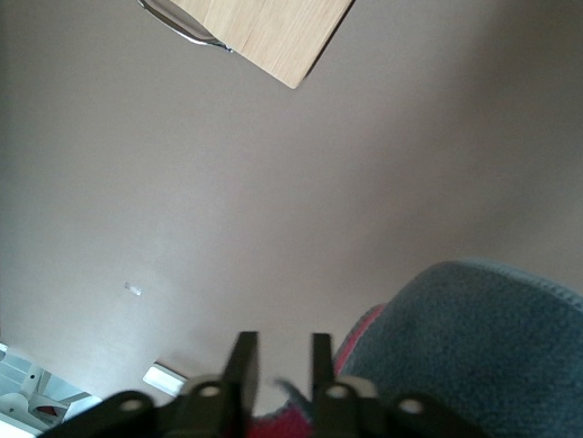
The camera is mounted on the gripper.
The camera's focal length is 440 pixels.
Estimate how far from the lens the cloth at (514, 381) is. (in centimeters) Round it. About 14 centimeters.
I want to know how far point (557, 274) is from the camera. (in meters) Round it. About 0.42 meters.
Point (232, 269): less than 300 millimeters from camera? No.
